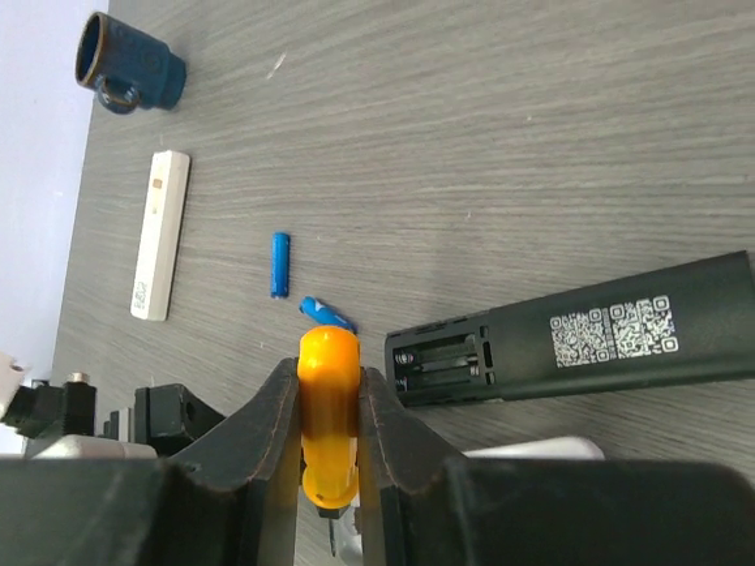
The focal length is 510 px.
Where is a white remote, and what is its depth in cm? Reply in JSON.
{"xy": [171, 166], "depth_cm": 43.7}
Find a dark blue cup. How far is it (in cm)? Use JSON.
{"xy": [131, 68], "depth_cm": 43.6}
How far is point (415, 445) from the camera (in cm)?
8.7
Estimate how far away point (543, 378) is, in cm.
19.4
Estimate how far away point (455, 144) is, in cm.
25.0
